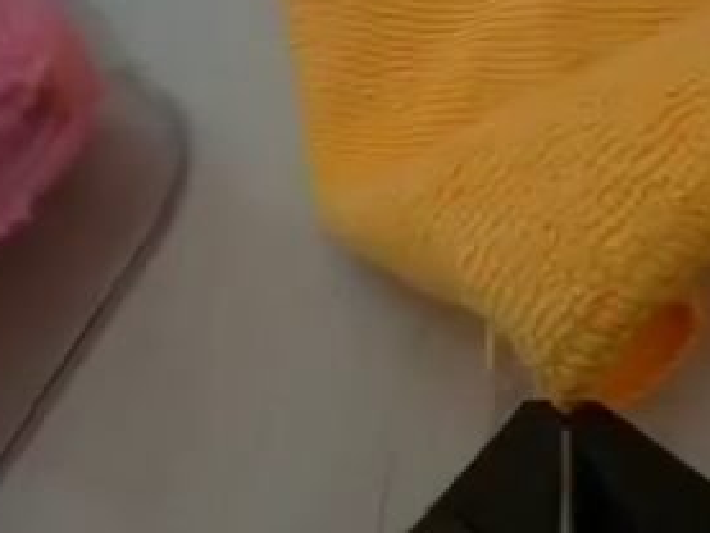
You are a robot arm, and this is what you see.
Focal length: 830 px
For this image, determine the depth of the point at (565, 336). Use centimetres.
10.7 cm.
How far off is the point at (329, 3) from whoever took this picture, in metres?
0.152 m.
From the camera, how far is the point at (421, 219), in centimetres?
12.6 cm.
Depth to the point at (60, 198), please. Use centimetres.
17.9 cm.
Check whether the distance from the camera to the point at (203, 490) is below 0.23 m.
Yes.
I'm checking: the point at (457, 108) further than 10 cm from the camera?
Yes.
